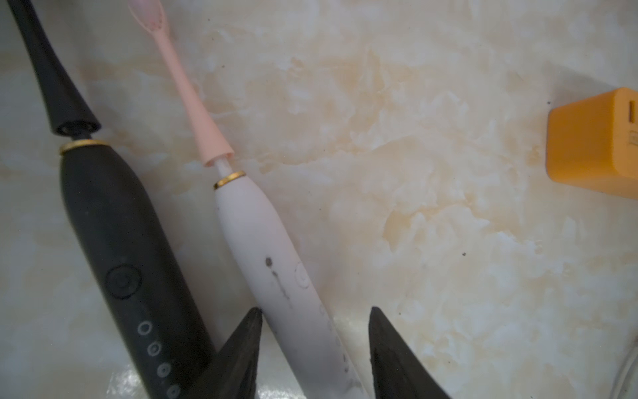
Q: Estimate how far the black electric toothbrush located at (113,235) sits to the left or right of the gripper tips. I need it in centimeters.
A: left by 7.2
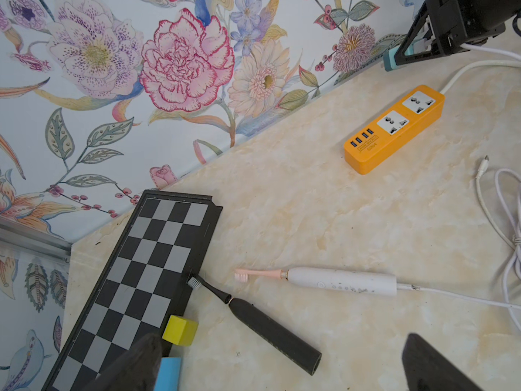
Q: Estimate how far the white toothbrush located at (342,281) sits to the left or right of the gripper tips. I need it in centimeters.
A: right by 7.4
